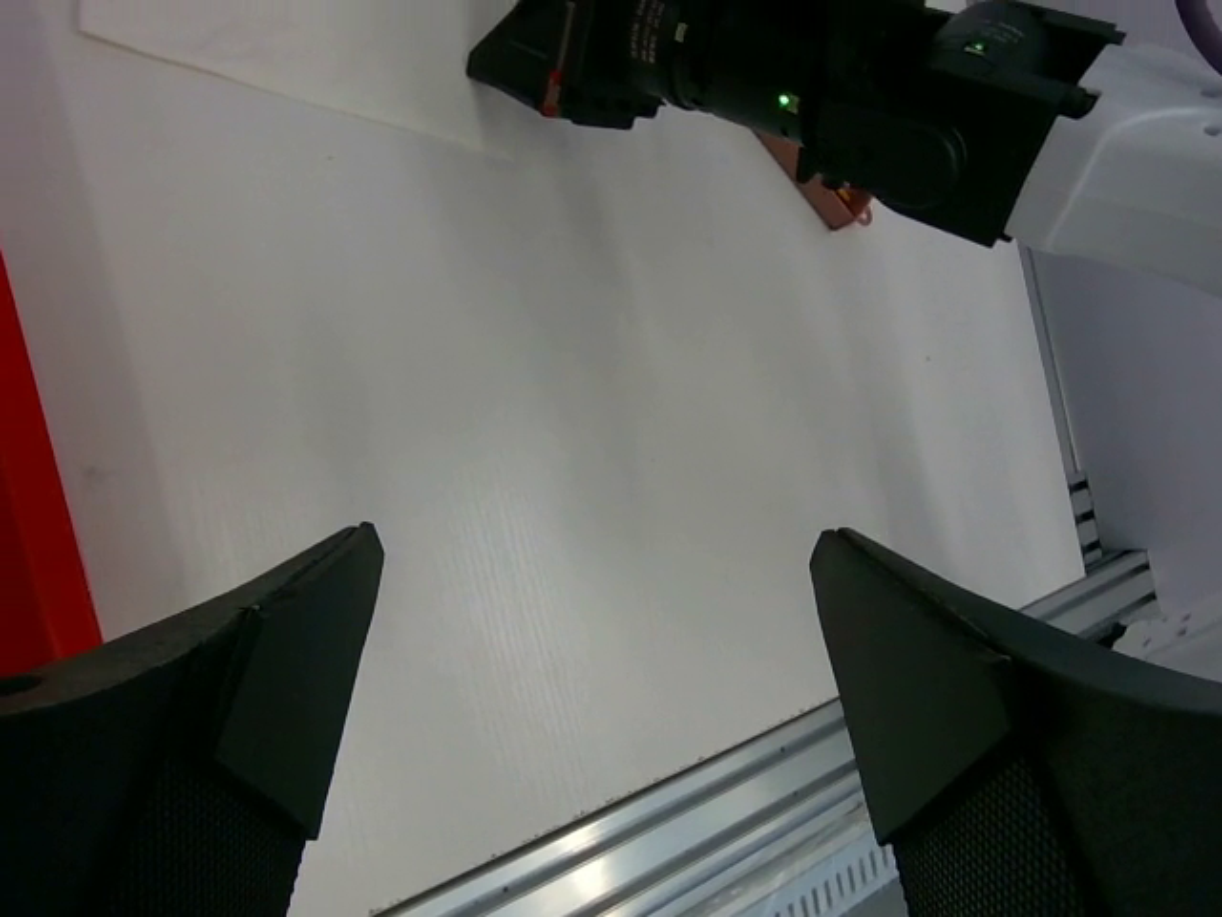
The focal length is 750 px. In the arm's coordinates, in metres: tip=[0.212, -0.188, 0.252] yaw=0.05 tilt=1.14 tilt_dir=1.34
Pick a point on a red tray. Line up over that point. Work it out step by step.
Red tray: at (48, 621)
Spot straight below the gripper: (343, 582)
Error right in the image: about -0.105 m
Error up in the image: about -0.016 m
Image right, in the arm's axes = (cos(yaw), sin(yaw)) = (cos(0.05), sin(0.05)) = (0.999, 0.050)
Image up, in the arm's axes = (-sin(yaw), cos(yaw)) = (-0.050, 0.999)
Move = error right * image right + error up * image up = -0.105 * (0.999, 0.050) + (-0.016) * (-0.050, 0.999) = (-0.104, -0.021) m
New position = tip + move = (0.212, -0.188) + (-0.104, -0.021) = (0.108, -0.209) m
Length of the move = sqrt((-0.104)^2 + (-0.021)^2) = 0.106 m
Lined up before moving (within 0.02 m)? 0.106 >= 0.02, so no
